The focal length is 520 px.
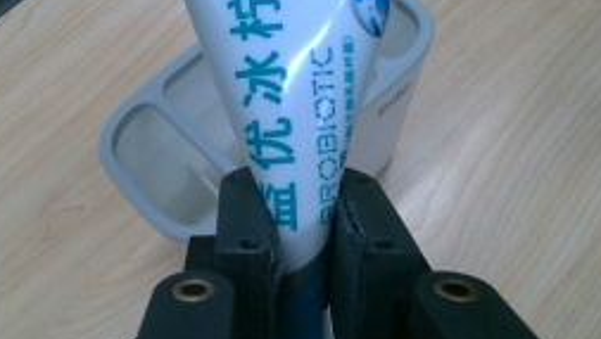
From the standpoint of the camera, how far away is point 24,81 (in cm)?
36.5

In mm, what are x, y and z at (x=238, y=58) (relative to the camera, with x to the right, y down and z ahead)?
(-10, -17, 80)

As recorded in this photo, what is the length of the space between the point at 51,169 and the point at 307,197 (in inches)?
11.80

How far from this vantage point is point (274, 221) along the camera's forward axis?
8.9 cm

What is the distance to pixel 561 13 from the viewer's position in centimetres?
37.0

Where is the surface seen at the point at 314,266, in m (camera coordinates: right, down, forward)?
(0.002, 0.017, 0.093)

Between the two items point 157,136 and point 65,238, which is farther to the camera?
point 65,238

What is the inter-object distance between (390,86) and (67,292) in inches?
8.78

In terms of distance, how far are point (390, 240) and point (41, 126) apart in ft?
1.097

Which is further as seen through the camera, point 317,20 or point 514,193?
point 514,193

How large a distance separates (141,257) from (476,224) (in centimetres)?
19.9

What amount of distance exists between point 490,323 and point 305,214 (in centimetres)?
3.3

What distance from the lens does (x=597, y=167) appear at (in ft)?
1.056

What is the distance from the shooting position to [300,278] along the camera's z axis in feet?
0.302

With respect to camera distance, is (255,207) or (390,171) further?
(390,171)

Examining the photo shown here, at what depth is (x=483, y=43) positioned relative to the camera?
36.2 centimetres

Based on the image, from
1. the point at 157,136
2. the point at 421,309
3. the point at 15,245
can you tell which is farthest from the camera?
the point at 15,245

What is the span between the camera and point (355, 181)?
0.100 meters

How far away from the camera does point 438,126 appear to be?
336 mm

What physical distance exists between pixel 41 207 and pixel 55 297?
63 mm

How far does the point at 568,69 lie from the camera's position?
0.351 meters

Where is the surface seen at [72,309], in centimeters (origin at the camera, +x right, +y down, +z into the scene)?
(-13.6, 8.4, 29.3)

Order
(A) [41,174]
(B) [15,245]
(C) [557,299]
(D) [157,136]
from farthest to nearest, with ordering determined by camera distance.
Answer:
(A) [41,174] → (B) [15,245] → (C) [557,299] → (D) [157,136]
